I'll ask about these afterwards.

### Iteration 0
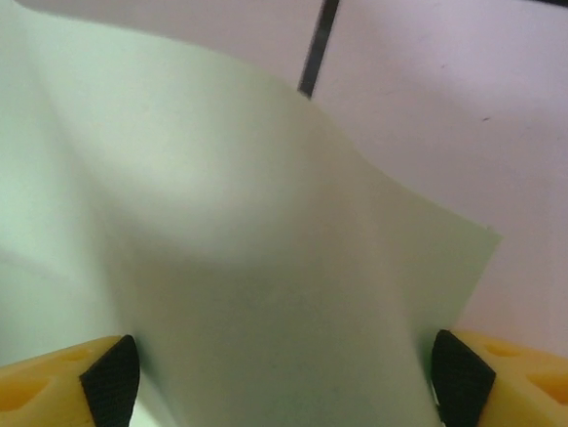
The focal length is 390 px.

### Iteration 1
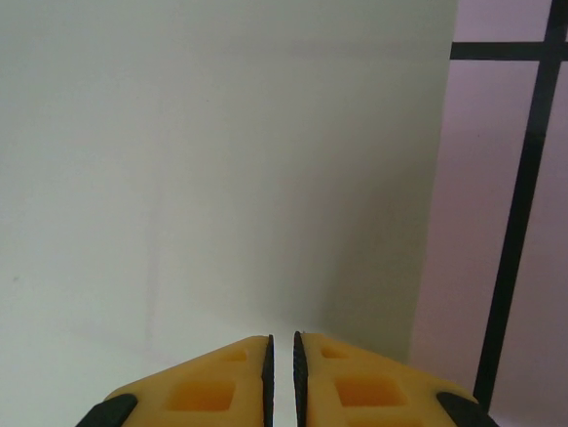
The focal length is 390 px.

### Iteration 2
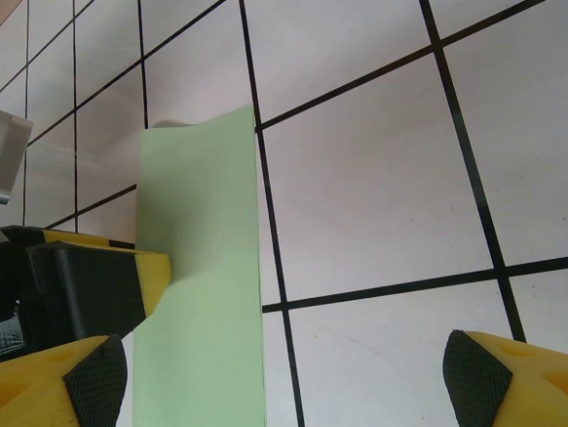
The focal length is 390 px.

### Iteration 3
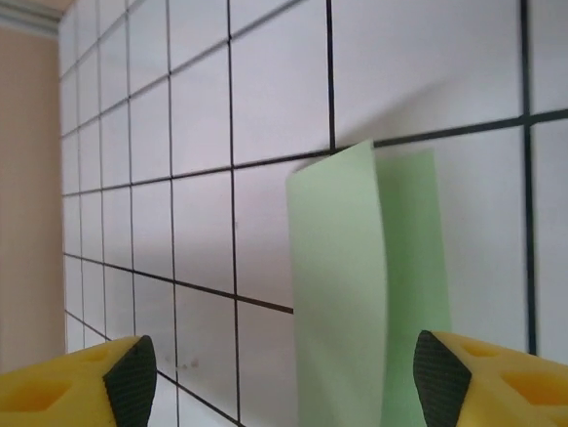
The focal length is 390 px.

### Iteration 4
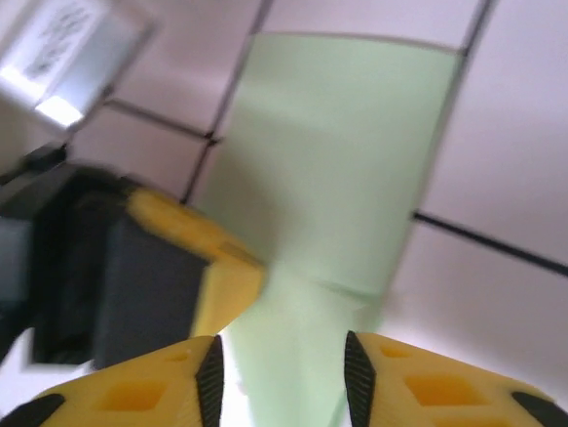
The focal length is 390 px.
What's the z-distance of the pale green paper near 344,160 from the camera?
Roughly 16.6 cm
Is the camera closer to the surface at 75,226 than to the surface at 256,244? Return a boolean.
True
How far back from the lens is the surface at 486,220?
Roughly 14.3 cm
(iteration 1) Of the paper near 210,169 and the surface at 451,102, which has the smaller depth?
The surface at 451,102
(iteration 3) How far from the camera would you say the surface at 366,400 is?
Roughly 21.4 cm
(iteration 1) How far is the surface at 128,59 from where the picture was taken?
Roughly 12.6 cm
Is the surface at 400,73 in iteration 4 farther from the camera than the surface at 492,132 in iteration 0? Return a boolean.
True
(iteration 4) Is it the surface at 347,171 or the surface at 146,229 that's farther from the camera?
The surface at 347,171
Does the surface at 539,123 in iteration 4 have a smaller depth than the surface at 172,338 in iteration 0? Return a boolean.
False
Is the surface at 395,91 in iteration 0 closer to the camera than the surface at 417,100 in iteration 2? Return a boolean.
True
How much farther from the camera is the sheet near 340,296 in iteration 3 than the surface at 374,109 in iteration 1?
12.7 cm
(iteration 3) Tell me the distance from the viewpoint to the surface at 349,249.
Roughly 21.9 cm
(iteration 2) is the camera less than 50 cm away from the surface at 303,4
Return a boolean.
True
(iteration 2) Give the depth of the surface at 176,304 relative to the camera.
Roughly 24.2 cm
